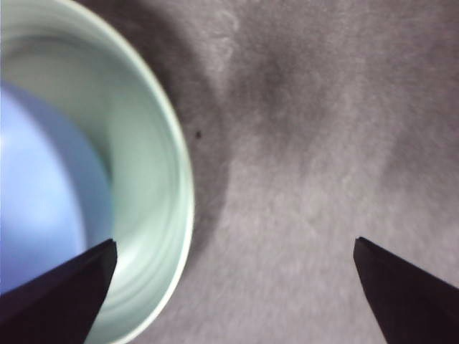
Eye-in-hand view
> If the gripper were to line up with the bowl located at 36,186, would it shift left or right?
left
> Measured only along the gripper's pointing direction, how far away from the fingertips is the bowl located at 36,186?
6.6 centimeters
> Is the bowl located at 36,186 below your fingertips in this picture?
no
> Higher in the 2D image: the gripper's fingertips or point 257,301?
the gripper's fingertips
